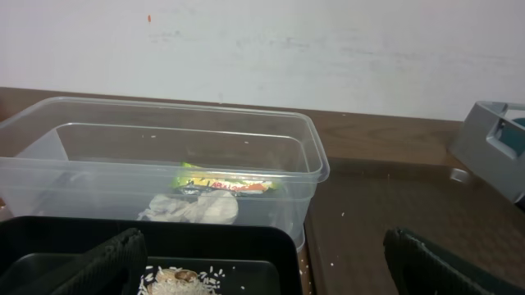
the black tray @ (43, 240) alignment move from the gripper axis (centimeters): left: 21, then down: 12
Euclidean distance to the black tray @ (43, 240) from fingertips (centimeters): 27
